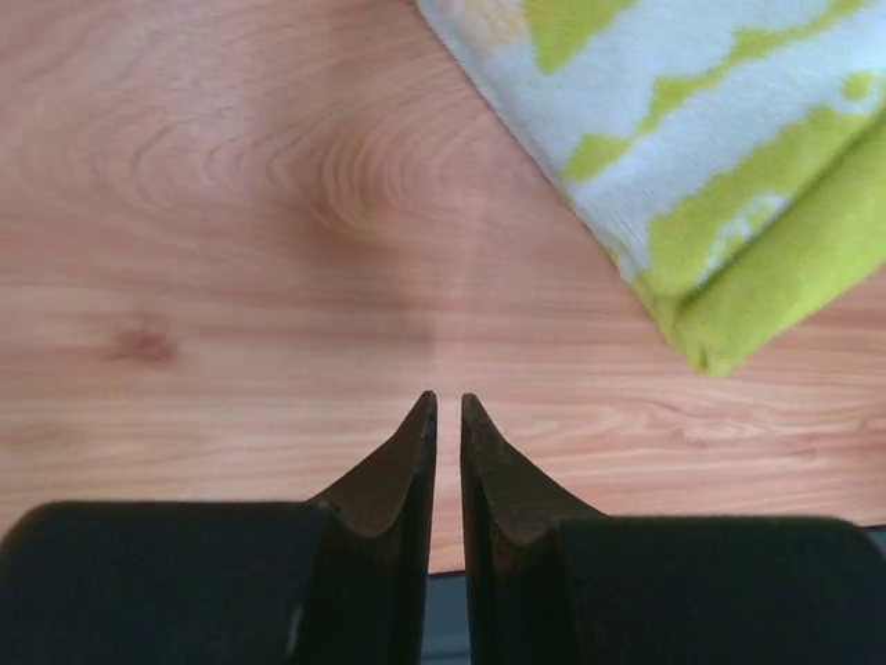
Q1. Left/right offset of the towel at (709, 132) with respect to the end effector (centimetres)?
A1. right by 6.1cm

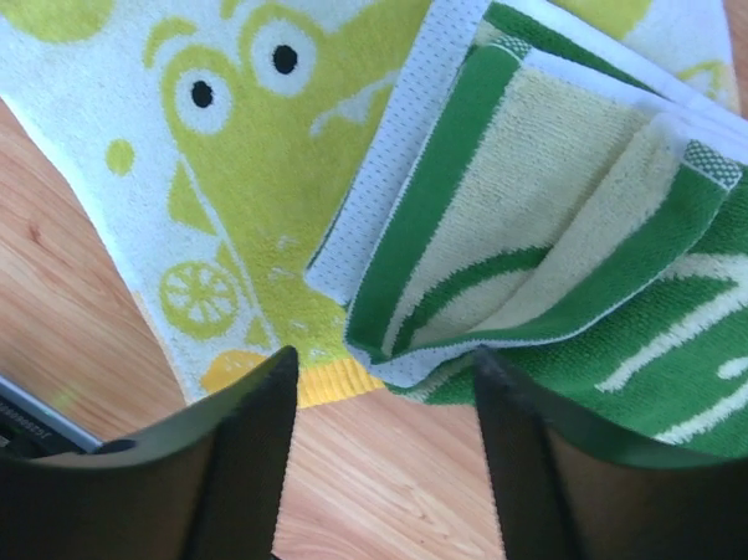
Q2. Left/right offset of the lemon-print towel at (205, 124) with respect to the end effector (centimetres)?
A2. left by 6.9cm

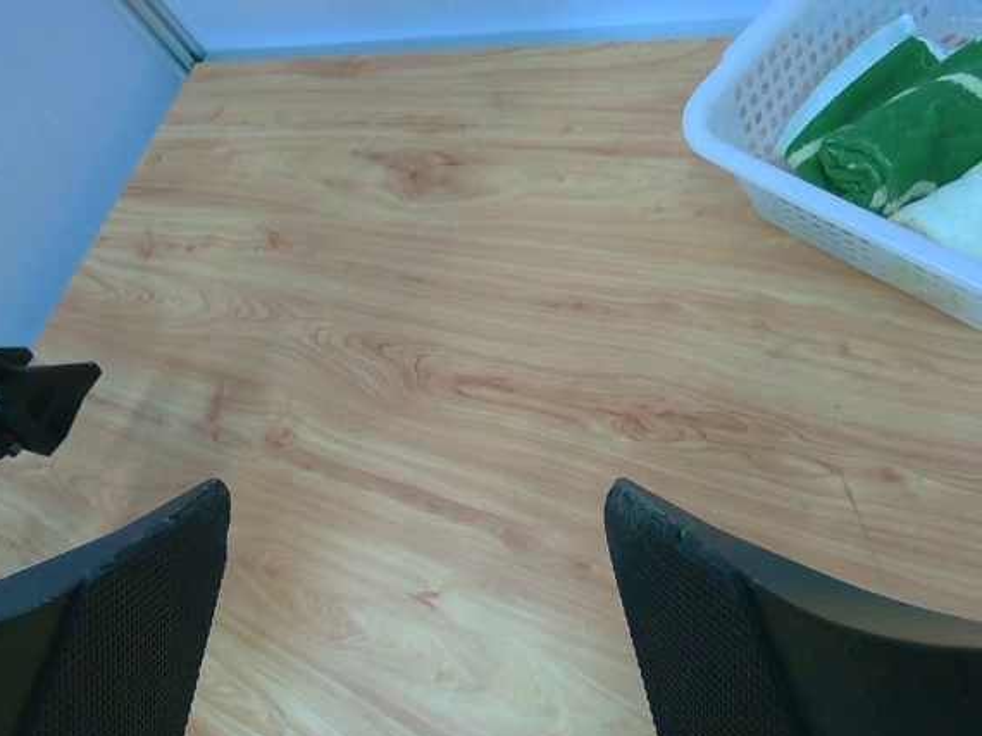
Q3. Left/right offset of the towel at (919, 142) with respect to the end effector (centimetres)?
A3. right by 28.3cm

